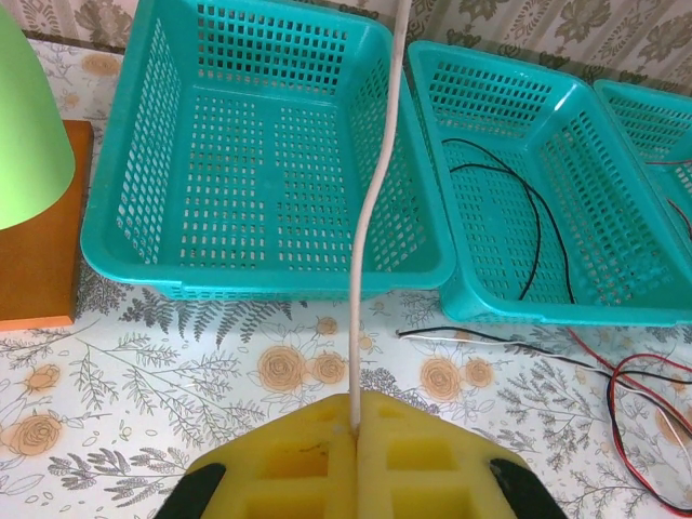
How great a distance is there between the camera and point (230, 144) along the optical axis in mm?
465

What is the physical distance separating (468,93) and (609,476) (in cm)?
45.6

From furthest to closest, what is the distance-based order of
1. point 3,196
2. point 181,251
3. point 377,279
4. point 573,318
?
point 181,251 > point 573,318 > point 377,279 > point 3,196

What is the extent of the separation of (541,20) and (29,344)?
0.645m

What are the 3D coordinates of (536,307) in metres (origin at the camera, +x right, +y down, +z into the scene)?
(0.146, 0.037, 0.327)

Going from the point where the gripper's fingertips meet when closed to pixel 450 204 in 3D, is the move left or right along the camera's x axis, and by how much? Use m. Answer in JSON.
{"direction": "right", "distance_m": 0.084}

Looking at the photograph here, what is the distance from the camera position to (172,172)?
0.416 m

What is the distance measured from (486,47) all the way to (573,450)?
19.24 inches

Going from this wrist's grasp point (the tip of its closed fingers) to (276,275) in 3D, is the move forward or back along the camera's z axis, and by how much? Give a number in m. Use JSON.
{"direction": "forward", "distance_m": 0.188}

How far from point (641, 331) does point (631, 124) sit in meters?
0.325

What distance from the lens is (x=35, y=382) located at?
30.4 centimetres

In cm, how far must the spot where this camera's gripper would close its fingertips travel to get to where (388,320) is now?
31.7

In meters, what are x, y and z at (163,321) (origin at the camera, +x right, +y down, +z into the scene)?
(-0.155, 0.051, 0.351)

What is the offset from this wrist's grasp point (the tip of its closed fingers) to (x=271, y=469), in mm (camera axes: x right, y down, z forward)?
(-15, 1, -23)

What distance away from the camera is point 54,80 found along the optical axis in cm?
45.0

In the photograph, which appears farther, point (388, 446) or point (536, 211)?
point (536, 211)

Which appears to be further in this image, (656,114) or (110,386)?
(656,114)

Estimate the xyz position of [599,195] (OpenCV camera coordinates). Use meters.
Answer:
(0.300, -0.078, 0.501)

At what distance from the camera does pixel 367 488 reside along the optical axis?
58mm

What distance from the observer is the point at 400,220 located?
391 mm

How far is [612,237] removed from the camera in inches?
18.77

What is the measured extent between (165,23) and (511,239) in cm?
44.7

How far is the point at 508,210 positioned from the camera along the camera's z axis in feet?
1.752

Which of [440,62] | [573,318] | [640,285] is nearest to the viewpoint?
[573,318]

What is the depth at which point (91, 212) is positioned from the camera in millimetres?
270

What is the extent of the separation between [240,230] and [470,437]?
0.369 m

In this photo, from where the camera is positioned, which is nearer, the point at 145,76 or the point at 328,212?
the point at 145,76
